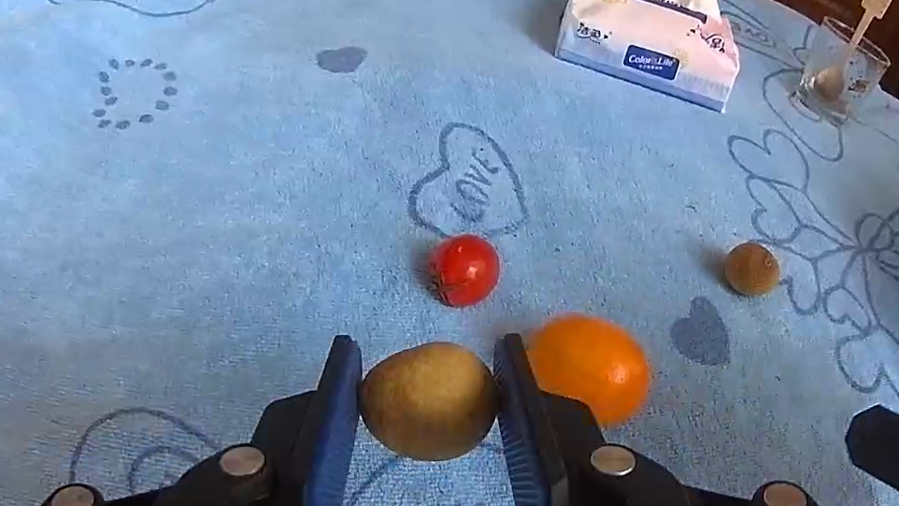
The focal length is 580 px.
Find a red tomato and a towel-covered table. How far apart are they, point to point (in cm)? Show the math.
Red tomato: at (463, 269), depth ≈ 21.1 cm
Towel-covered table: at (107, 195), depth ≈ 22.8 cm
Offset across the image ≈ 15.9 cm
Depth offset = 22.8 - 21.1 = 1.7 cm
Straight-line distance = √(offset across the image² + depth offset²) = √(15.9² + 1.7²) = 16.0 cm
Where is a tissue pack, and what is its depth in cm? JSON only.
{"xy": [647, 36], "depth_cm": 35.2}
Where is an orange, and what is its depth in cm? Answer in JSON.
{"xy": [590, 368], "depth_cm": 17.5}
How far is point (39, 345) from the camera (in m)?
0.17
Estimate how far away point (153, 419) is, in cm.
16.5
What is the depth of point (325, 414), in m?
0.09
